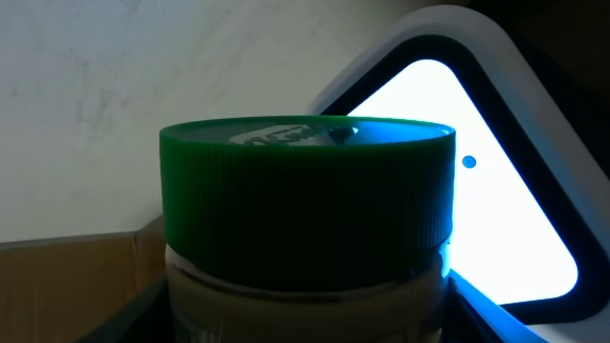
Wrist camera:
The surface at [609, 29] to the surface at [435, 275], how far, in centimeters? 12.9 cm
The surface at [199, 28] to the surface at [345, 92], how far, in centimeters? 8.0 cm
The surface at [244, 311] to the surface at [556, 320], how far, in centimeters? 8.2 cm
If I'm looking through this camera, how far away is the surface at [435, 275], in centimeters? The camera is 7.8 cm from the surface at [435, 275].
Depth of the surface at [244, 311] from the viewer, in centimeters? 6.5 cm, roughly.
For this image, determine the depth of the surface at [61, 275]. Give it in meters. It's about 0.676 m away.
